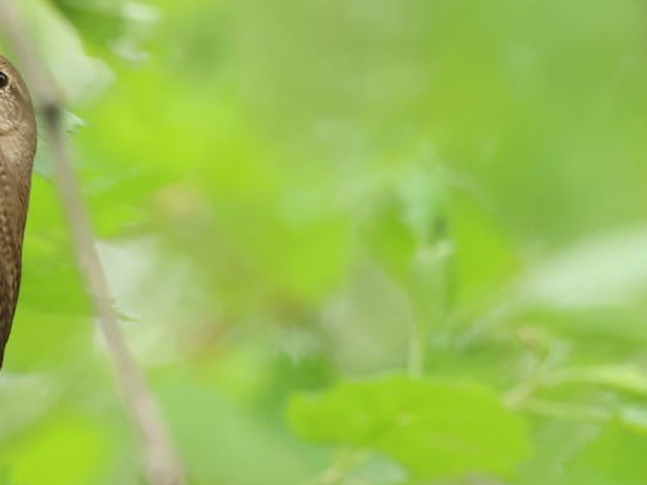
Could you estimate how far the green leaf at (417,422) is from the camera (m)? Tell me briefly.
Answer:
0.670 m.
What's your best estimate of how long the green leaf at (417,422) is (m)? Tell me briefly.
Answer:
That's around 0.063 m.
